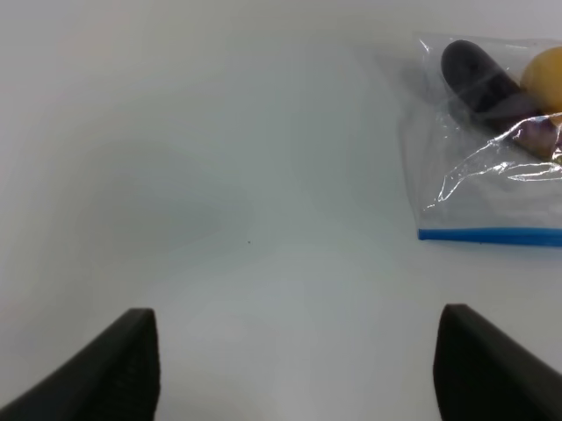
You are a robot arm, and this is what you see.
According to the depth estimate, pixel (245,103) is 41.1cm from the camera.
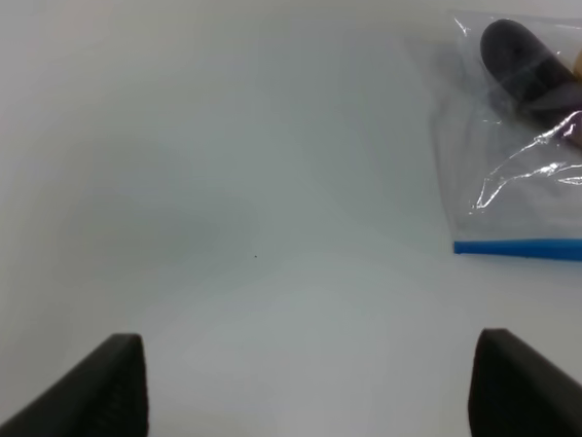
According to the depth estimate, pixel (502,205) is 36.0cm from the camera.
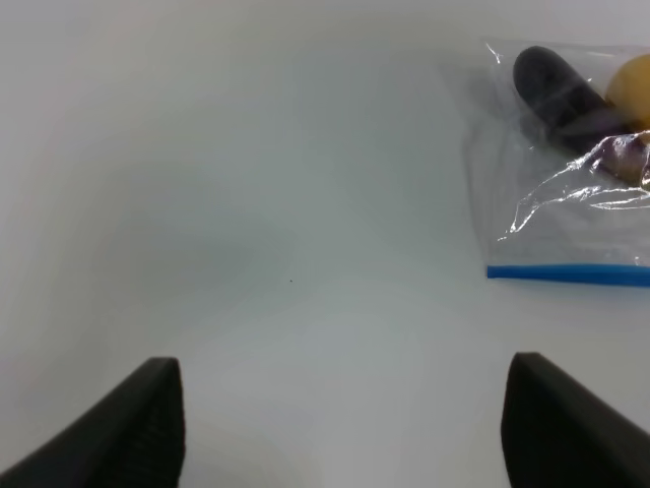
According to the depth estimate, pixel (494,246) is 35.1cm from the camera.
